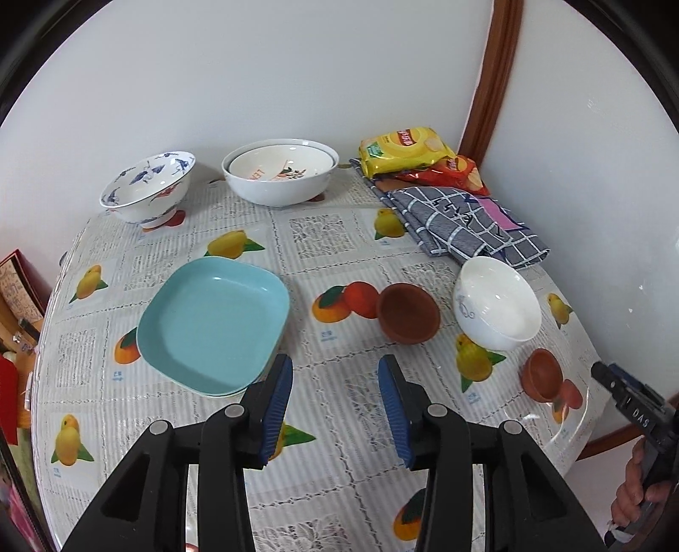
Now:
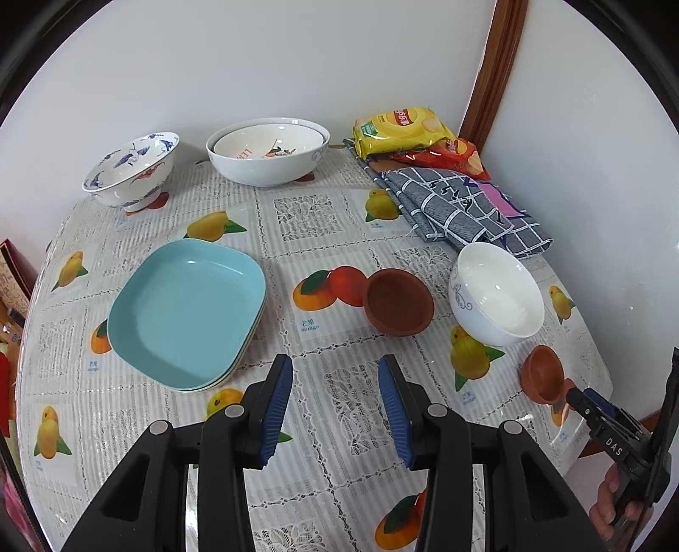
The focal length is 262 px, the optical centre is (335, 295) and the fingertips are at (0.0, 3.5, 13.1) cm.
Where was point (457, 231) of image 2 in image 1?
[460, 247]
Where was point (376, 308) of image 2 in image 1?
[388, 319]
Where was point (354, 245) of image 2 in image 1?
[366, 262]
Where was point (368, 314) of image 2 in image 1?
[381, 324]
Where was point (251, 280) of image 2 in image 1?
[274, 295]
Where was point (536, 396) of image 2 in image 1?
[536, 396]
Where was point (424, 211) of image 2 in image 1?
[428, 229]
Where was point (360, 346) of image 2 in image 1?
[375, 353]
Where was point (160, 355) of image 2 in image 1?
[188, 365]
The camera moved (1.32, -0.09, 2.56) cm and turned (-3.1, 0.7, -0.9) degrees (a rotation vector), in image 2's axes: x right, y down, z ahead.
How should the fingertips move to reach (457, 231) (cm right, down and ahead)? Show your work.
Match in image 1: (460, 247)
Lens distortion: too large to triangulate
Estimated depth ~ 28.2 cm
Right of the camera ~ 14.6 cm
Down from the camera ~ -7.6 cm
From the fingertips = (right, down, depth) - fingertips = (14.6, -7.6, 28.2) - (0.0, 3.5, 13.1) = (14.6, -11.1, 15.1) cm
If I closed now, would that point be between the fingertips? no
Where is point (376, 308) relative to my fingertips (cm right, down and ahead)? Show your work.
Match in image 1: (388, 319)
Lens distortion: small
Corrected for the turn = (388, 319) rotated by (3.1, -0.7, 0.9) degrees = (384, 306)
Shift in x = 384 - 376 = 8 px, too small to triangulate
Estimated depth ~ 24.3 cm
Right of the camera = (x - centre x) * depth / focal length = (376 - 335) * 24.3 / 262 = 3.8 cm
Down from the camera = (y - centre y) * depth / focal length = (308 - 295) * 24.3 / 262 = 1.2 cm
From the fingertips = (right, down, depth) - fingertips = (3.8, 1.2, 24.3) - (0.0, 3.5, 13.1) = (3.8, -2.3, 11.2) cm
If I closed now, would that point be between the fingertips? no
